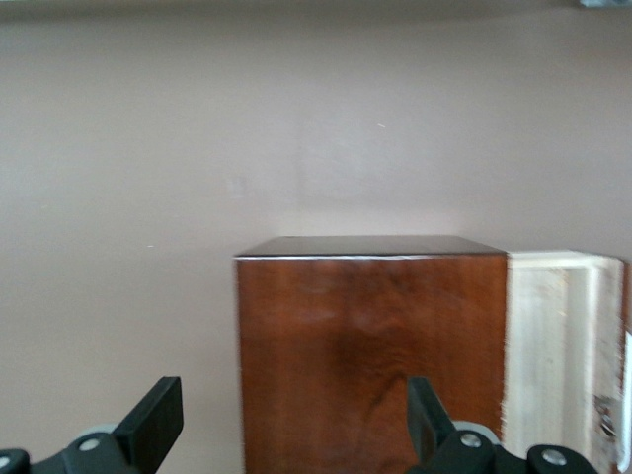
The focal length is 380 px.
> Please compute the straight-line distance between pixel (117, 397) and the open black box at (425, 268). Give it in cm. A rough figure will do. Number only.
Not in this picture
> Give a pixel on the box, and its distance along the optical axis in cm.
(365, 345), 37 cm
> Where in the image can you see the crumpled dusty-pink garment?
No crumpled dusty-pink garment in view
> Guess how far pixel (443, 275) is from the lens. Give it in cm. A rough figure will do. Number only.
36
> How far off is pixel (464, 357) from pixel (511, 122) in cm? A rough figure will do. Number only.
35
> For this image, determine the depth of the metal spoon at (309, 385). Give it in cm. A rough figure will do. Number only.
No metal spoon in this image
